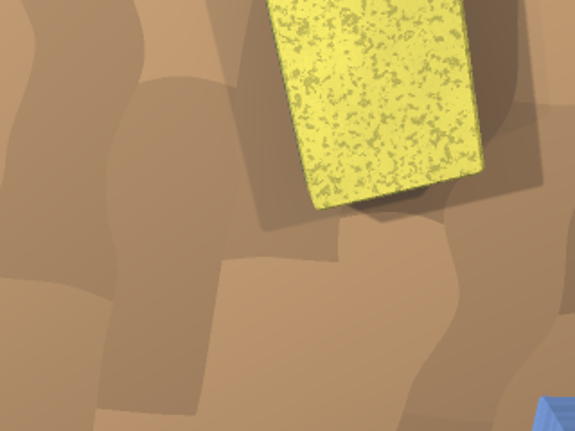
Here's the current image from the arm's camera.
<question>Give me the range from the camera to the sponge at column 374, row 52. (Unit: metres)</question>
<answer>~0.388 m</answer>
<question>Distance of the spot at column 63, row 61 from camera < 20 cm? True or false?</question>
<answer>false</answer>
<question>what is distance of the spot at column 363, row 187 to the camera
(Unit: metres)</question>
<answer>~0.414 m</answer>
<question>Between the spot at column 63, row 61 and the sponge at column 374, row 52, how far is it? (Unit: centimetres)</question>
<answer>~13.3 cm</answer>
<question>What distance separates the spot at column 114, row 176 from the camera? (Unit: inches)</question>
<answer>~16.8 in</answer>
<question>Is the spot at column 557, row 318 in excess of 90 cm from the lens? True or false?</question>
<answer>false</answer>
